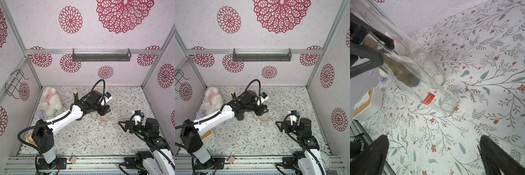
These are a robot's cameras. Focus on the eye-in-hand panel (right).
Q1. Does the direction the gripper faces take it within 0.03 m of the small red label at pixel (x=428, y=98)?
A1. nope

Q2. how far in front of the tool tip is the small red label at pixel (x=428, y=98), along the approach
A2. 0.126 m

